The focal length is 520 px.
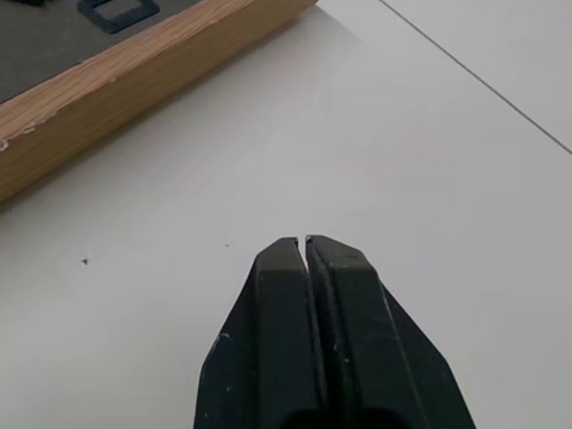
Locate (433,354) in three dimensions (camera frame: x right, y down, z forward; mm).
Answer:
(19, 19, 70)

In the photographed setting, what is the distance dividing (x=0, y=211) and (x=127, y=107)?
0.04m

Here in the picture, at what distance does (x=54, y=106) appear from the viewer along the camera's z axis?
11.9 centimetres

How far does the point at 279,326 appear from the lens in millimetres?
68

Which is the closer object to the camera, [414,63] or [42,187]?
[42,187]

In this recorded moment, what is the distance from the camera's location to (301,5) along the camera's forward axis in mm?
194

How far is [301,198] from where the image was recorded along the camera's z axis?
0.512 feet

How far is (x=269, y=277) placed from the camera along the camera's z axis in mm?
75

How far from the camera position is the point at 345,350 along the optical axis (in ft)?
0.21

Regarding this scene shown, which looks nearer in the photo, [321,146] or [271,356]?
[271,356]

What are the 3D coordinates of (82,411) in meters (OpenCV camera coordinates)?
(-0.044, 0.042, 0.108)

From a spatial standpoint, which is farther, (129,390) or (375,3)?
(375,3)

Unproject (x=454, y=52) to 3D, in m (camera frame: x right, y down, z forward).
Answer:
(0.071, -0.069, 0.222)

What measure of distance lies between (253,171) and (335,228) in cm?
3.0

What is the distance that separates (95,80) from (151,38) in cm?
2.3

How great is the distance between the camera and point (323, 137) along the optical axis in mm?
172

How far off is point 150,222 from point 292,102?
6.9 centimetres

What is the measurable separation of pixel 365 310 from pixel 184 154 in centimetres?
9.7

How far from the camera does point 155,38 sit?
5.52 inches

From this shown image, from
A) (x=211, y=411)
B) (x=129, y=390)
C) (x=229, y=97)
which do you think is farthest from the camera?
(x=229, y=97)

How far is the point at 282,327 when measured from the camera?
68 millimetres

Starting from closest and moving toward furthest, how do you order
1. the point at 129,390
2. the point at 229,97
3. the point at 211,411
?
the point at 211,411 → the point at 129,390 → the point at 229,97

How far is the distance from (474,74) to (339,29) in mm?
61
